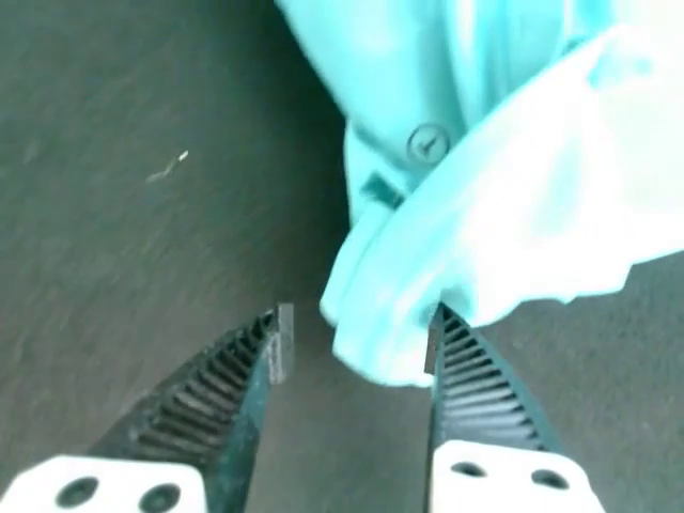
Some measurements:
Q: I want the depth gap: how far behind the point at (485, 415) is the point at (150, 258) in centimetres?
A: approximately 7.4 centimetres
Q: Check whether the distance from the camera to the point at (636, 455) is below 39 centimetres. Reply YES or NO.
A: YES
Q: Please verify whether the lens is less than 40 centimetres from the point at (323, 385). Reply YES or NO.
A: YES
